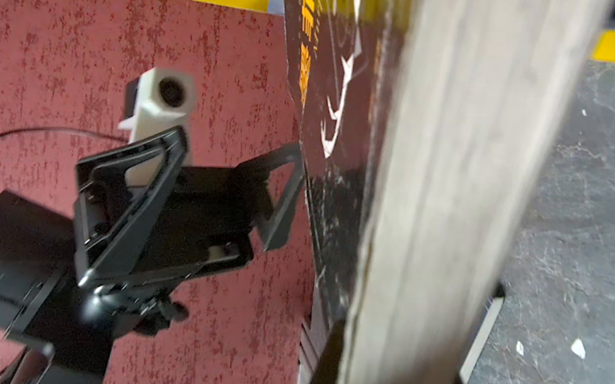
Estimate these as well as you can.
[INFO] the surface at (x=181, y=371) distance from viewpoint: 77.0 centimeters
[INFO] the surface at (x=573, y=366) range from camera: 23.3 centimeters
[INFO] the surface at (x=149, y=164) depth from viewpoint: 24.9 centimeters
[INFO] the surface at (x=132, y=252) depth estimate: 24.8 centimeters
[INFO] the surface at (x=65, y=103) distance to camera: 65.5 centimeters
